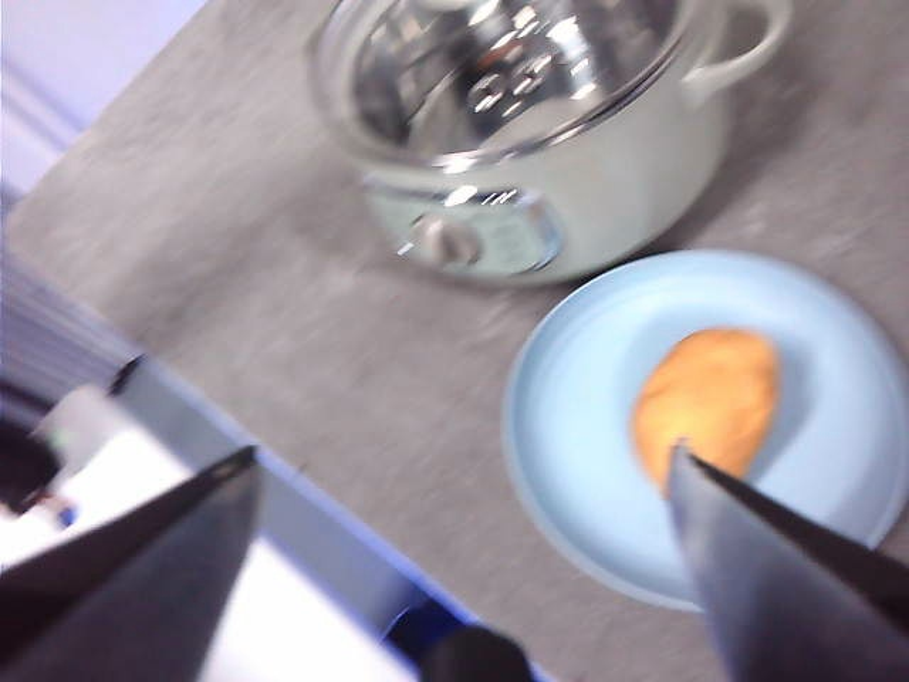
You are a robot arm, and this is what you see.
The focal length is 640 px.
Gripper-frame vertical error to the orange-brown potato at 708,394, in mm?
62 millimetres down

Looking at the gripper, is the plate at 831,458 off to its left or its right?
right

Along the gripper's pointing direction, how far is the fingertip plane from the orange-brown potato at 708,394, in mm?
roughly 157 millimetres

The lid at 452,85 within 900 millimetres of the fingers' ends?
yep

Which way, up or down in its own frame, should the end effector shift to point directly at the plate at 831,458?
down

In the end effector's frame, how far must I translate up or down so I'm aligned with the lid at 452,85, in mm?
75 millimetres up

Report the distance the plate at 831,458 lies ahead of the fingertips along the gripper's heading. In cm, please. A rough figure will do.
roughly 16 centimetres

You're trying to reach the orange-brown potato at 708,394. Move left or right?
right

